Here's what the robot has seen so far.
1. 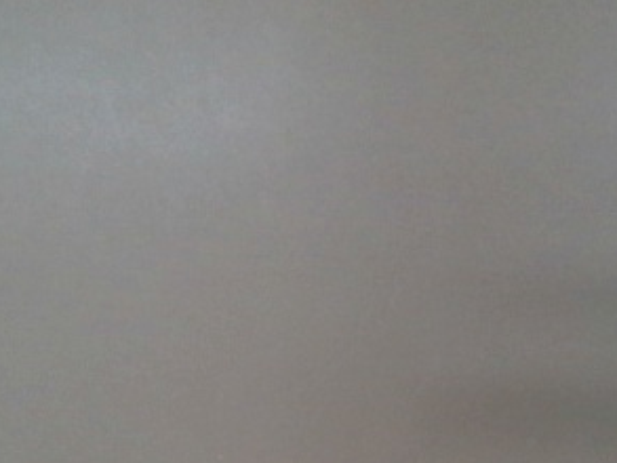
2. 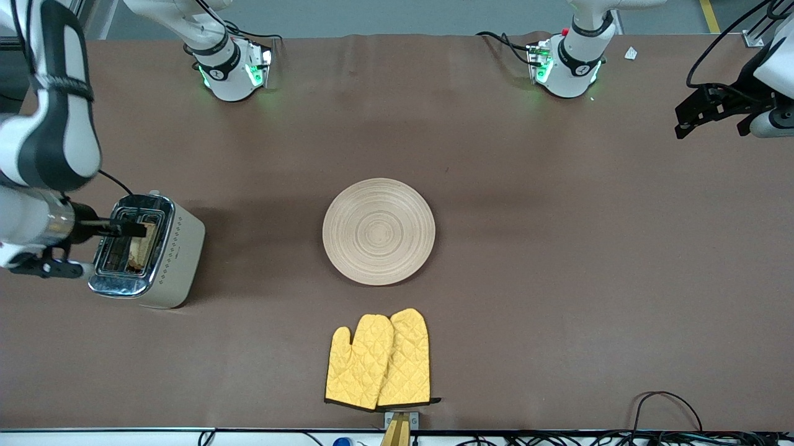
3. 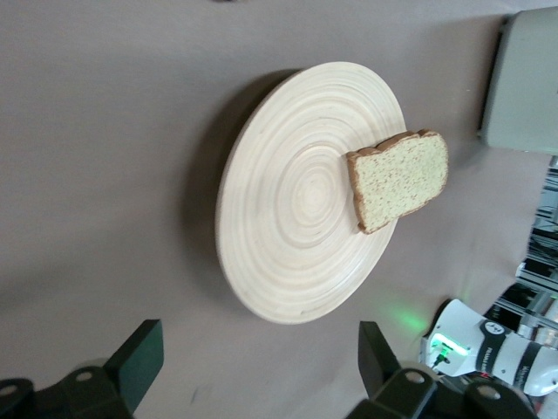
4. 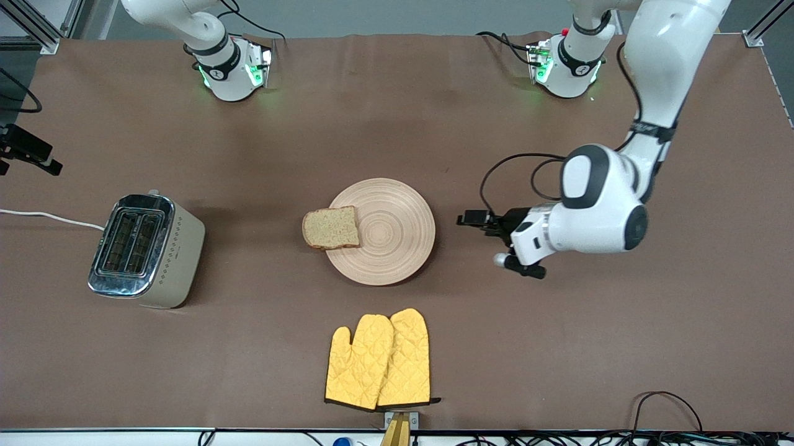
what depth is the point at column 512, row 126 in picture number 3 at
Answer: ~64.7 centimetres
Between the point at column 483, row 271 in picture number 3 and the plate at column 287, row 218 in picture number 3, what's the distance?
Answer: ~89.8 centimetres
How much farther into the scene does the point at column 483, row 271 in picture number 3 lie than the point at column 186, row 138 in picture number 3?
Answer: ~72.4 centimetres
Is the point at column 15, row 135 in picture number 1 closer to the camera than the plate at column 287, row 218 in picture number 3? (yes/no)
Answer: No
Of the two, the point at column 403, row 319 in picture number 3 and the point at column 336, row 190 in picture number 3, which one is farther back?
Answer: The point at column 403, row 319 in picture number 3
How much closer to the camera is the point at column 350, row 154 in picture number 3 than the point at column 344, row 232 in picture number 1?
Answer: 22.6 centimetres
